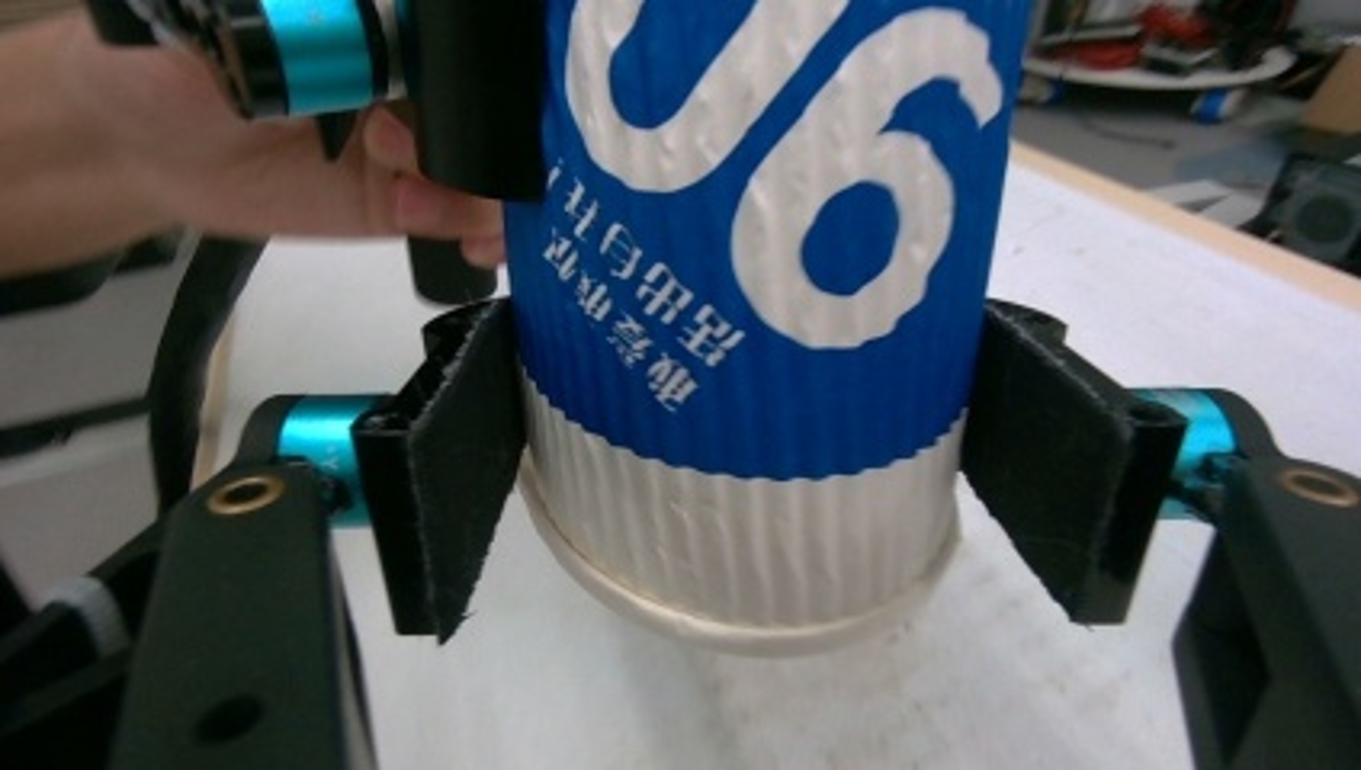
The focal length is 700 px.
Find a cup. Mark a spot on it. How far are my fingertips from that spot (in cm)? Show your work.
Where the fingertips would meet: pixel (735, 425), depth ~ 11.2 cm
Cup: pixel (755, 303), depth ~ 7.4 cm
Forward = object depth - fingertip depth = 7.4 - 11.2 = -3.8 cm
Right of the fingertips ~ -0.1 cm
Down from the fingertips ~ -1.5 cm
Straight-line distance = sqrt(forward**2 + right**2 + down**2) = sqrt((-3.8)**2 + (-0.1)**2 + (-1.5)**2) = 4.1 cm
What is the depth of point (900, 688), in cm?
19.9
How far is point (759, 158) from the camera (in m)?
0.068
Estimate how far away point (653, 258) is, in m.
0.074
